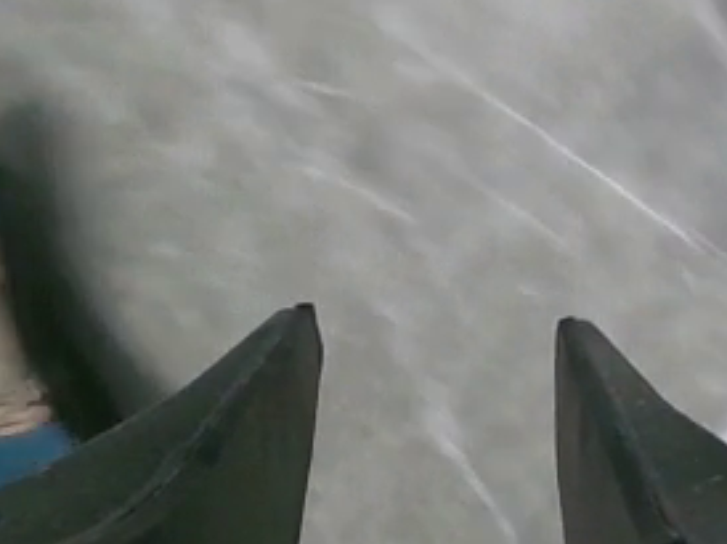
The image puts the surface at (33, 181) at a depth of 352 millimeters.
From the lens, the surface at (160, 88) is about 307 millimeters away.
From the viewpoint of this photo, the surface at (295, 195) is 303 millimeters away.
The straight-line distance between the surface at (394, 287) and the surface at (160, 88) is 89 millimeters.
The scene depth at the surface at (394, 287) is 303 millimeters.
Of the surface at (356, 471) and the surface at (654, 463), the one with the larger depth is the surface at (356, 471).
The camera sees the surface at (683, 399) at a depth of 275 millimeters.
